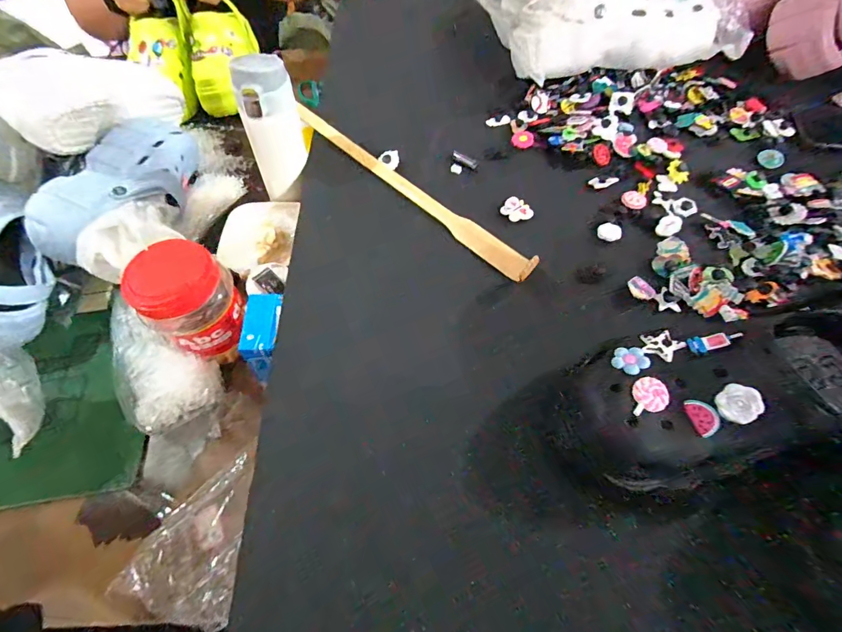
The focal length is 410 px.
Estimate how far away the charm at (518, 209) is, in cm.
46.5
